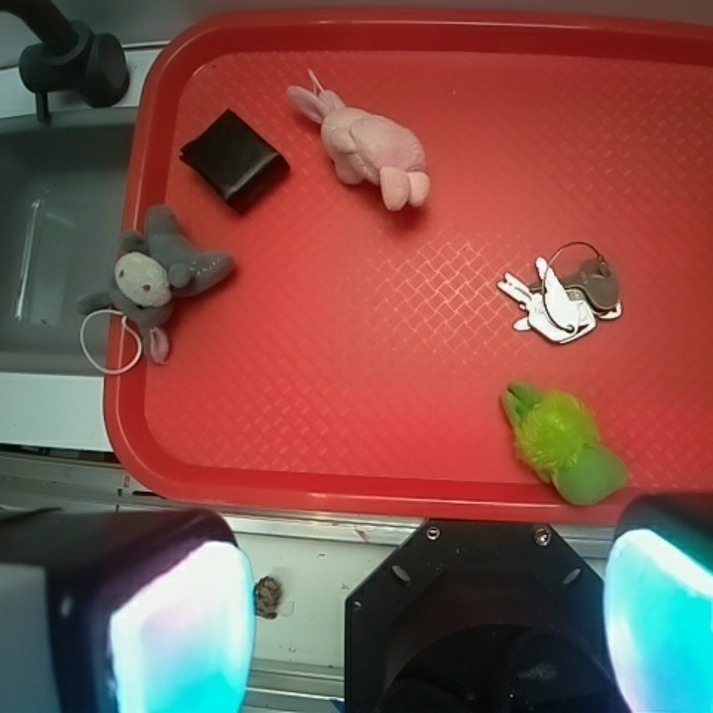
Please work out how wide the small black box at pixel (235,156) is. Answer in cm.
roughly 6 centimeters

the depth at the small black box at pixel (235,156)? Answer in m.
I'd estimate 0.29 meters.

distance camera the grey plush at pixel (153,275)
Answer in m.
The depth is 0.27 meters.

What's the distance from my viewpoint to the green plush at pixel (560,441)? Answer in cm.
It's roughly 26 centimeters from the lens.

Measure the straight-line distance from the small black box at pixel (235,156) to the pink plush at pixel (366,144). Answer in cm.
roughly 8 centimeters

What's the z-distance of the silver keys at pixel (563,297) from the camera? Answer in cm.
The camera is 29 centimeters from the silver keys at pixel (563,297).

